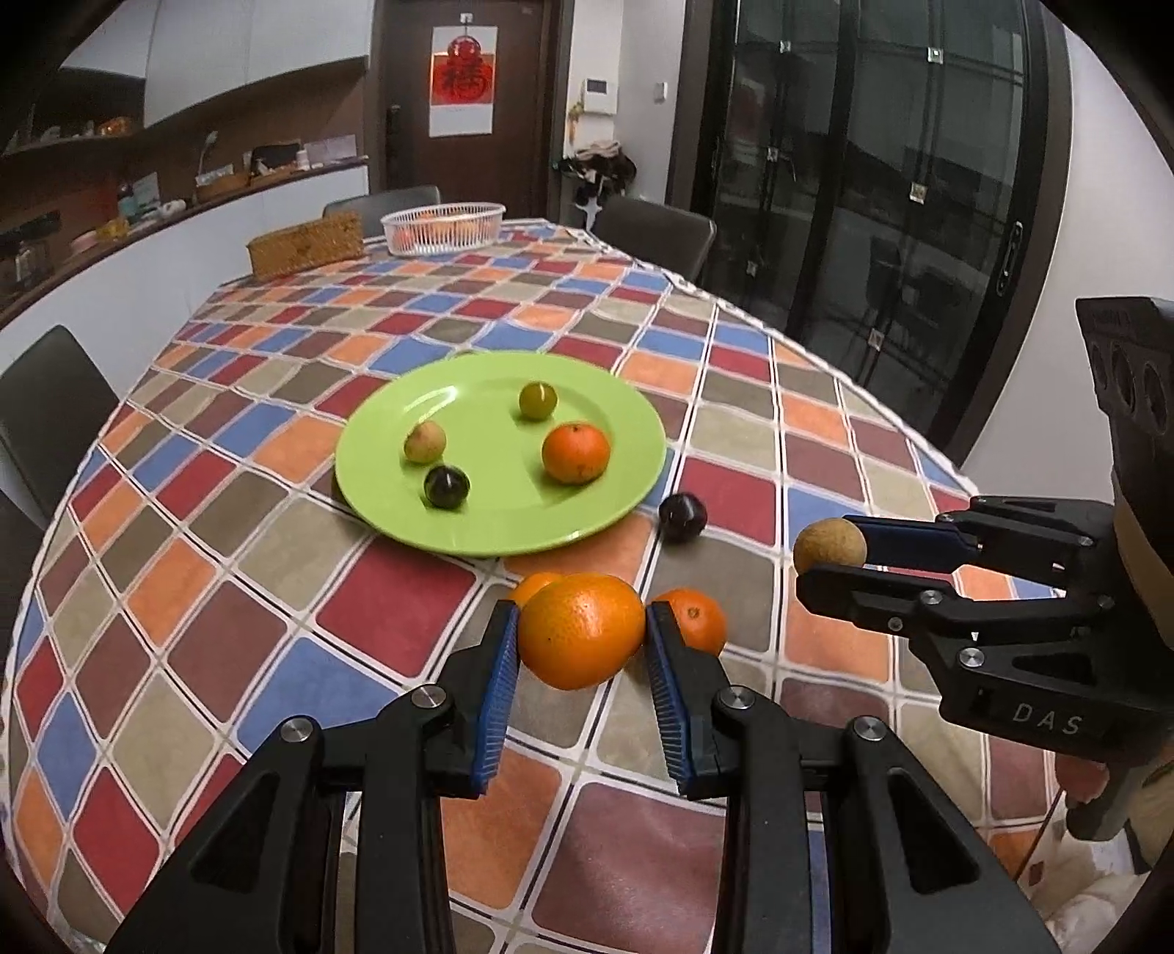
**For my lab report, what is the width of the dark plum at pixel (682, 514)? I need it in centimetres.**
2.7

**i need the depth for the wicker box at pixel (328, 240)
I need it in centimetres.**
70.8

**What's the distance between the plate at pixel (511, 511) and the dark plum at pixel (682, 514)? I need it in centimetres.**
9.5

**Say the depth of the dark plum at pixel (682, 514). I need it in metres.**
0.245

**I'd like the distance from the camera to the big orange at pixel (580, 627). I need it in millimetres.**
103

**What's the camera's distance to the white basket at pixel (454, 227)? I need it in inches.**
29.1

